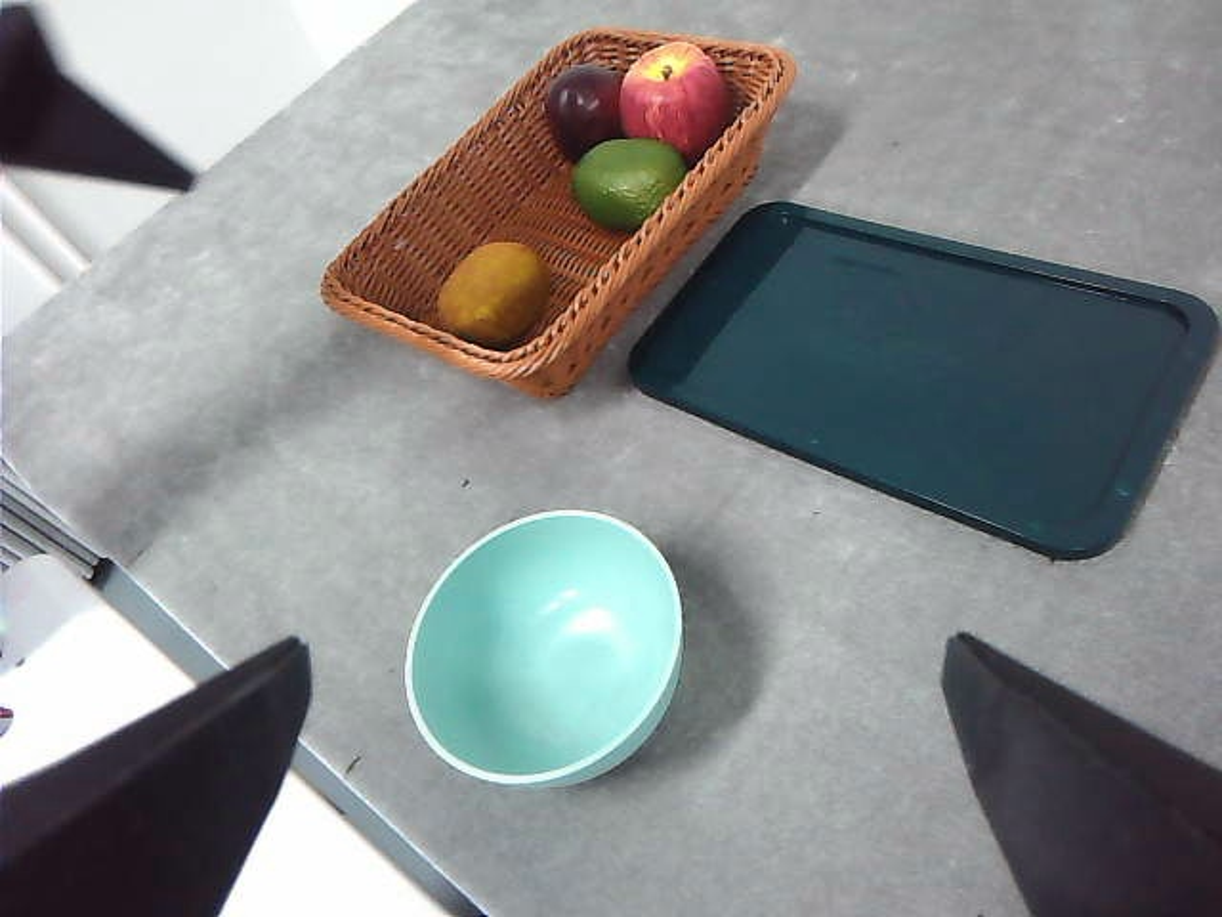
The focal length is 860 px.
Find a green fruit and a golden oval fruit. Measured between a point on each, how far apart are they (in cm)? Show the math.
Green fruit: pixel (629, 180), depth: about 51.4 cm
Golden oval fruit: pixel (497, 291), depth: about 49.9 cm
Difference in the image plane: about 10.3 cm
Depth difference = 51.4 - 49.9 = 1.5 cm
Total distance = sqrt(difference in the image plane^2 + depth difference^2) = sqrt(10.3^2 + 1.5^2) = 10.4 cm
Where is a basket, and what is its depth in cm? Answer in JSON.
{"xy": [554, 211], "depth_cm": 59.3}
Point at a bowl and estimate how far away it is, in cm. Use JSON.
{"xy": [547, 648], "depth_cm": 40.4}
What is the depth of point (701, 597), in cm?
40.8
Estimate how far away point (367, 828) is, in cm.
39.1
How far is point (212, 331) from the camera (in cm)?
63.8
